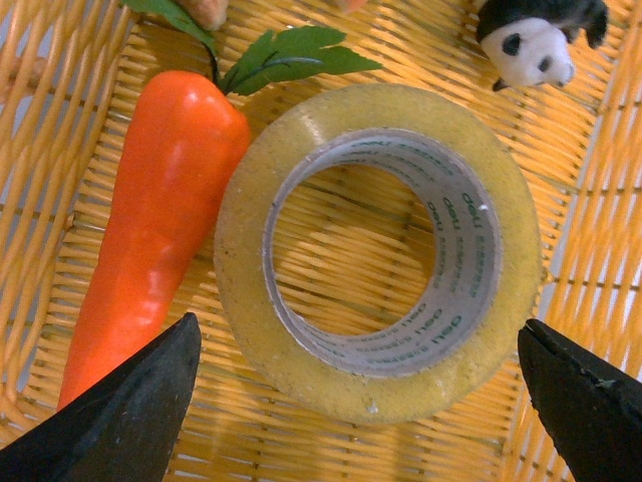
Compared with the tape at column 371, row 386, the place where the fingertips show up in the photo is higher.
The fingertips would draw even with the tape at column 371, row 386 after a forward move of 1.0 centimeters.
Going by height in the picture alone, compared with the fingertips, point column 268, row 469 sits lower.
